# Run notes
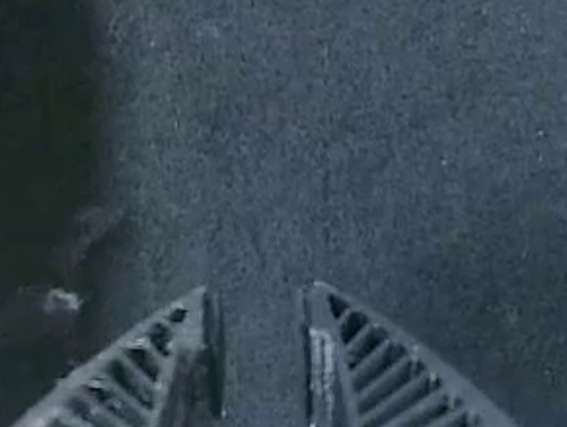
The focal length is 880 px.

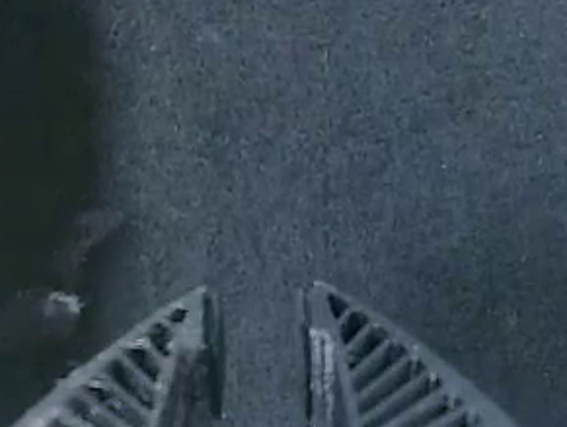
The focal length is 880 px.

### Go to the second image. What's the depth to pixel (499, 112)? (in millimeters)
Approximately 199 mm.

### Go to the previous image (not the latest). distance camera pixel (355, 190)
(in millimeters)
Approximately 195 mm.

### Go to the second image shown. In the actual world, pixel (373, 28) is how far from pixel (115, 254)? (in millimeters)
Approximately 80 mm.

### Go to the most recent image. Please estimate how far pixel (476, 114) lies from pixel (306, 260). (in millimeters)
Approximately 51 mm.

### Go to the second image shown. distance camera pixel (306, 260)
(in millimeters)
Approximately 191 mm.

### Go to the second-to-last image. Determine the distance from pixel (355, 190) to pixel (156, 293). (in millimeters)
Approximately 49 mm.

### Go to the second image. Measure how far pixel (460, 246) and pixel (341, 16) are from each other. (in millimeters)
Approximately 63 mm.

